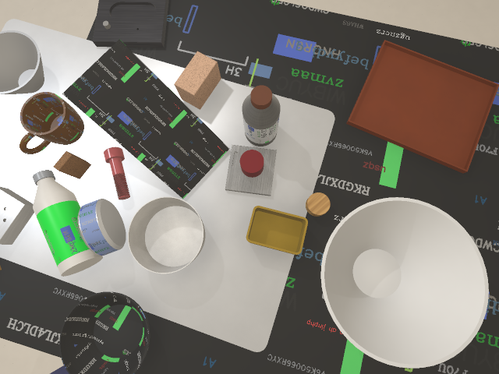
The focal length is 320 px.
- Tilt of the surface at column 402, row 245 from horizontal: 55 deg
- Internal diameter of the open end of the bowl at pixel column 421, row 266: 21 cm
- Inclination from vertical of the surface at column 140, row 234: 8 deg
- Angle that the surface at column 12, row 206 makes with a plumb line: 90 deg
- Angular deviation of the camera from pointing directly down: 11 deg
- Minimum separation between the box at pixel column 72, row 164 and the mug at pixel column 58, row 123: 4 cm
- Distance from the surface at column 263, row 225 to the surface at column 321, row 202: 10 cm
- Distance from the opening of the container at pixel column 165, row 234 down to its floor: 5 cm
